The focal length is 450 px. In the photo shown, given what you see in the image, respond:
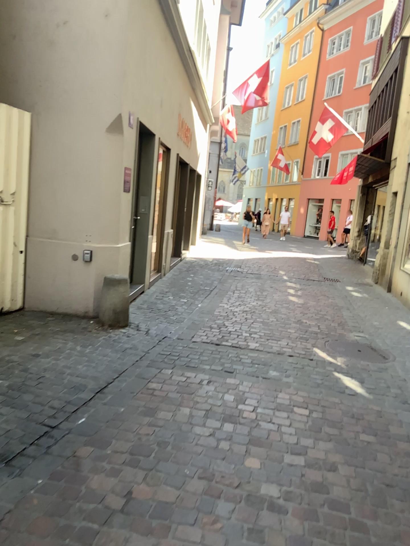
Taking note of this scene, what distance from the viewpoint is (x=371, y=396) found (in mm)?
3707

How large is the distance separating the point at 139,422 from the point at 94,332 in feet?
6.36

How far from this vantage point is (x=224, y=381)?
3.69 meters

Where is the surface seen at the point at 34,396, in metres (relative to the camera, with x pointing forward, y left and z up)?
(3.06, 1.16, -0.85)

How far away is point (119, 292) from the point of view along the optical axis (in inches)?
191

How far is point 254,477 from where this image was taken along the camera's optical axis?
2383 mm

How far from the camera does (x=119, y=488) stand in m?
2.18

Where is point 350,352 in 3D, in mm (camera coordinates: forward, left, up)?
(4824, -1532, -856)

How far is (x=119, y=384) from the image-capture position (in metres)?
3.44

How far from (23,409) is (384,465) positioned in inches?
87.6

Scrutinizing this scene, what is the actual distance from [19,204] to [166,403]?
2.98 meters

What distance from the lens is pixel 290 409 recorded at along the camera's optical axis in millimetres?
3273

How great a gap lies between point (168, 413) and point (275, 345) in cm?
203

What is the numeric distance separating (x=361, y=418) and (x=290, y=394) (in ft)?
1.78

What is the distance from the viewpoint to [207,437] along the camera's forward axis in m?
2.75

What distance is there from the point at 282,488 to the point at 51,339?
270cm

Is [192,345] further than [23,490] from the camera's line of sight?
Yes

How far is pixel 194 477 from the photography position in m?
2.33

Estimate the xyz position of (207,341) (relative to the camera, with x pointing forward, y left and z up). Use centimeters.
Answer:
(476, -1, -73)
